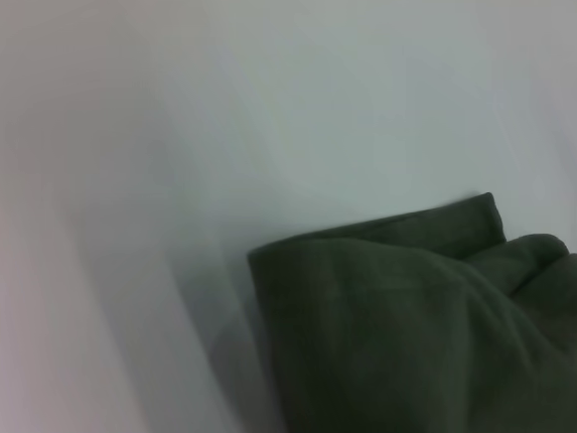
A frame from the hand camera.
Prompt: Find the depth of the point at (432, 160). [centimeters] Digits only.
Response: 33.5

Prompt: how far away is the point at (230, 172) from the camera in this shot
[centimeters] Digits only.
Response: 23.1

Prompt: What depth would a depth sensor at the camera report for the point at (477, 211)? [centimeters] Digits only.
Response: 33.4

